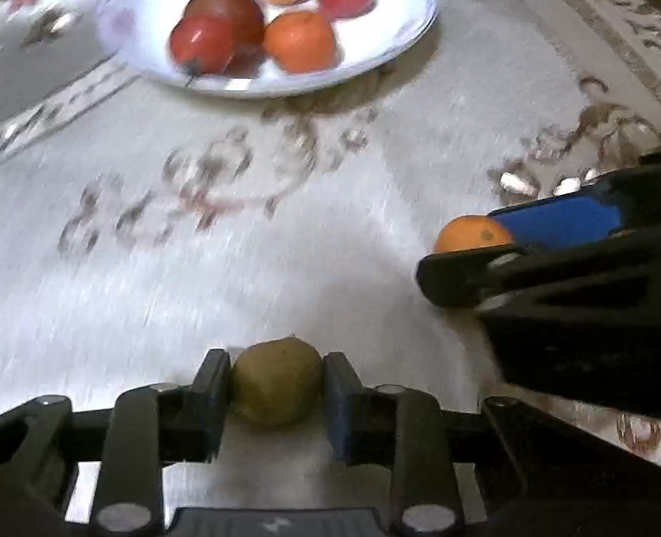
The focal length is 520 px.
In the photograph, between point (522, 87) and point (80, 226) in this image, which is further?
point (522, 87)

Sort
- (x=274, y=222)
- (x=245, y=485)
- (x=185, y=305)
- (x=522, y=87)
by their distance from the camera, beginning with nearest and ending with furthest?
(x=245, y=485) < (x=185, y=305) < (x=274, y=222) < (x=522, y=87)

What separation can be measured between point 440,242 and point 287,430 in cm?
8.3

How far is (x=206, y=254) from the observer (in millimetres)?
192

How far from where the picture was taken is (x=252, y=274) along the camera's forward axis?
0.620ft

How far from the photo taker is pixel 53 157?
0.701ft

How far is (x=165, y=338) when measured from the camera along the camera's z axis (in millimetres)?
174

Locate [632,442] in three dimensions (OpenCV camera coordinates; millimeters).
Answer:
(111, 64, 158)

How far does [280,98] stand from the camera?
0.781 feet

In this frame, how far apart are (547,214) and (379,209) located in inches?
2.69

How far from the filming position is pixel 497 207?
0.686 feet

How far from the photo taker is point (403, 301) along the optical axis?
0.19m

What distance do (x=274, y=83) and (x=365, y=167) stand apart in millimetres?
52

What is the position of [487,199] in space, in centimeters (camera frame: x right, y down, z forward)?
(6.7, -2.8, 21.1)

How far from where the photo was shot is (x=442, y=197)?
0.21 metres

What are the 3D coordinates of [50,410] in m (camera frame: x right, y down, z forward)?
(-0.053, 0.028, 0.087)

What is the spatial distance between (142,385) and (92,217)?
0.08 metres

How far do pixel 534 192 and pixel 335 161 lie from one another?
0.292 ft

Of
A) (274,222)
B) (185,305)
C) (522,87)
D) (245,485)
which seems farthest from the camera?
(522,87)

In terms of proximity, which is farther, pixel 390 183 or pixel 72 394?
pixel 390 183

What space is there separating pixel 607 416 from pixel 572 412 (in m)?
0.01

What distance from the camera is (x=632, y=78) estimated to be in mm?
259

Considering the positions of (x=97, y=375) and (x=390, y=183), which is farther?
(x=390, y=183)
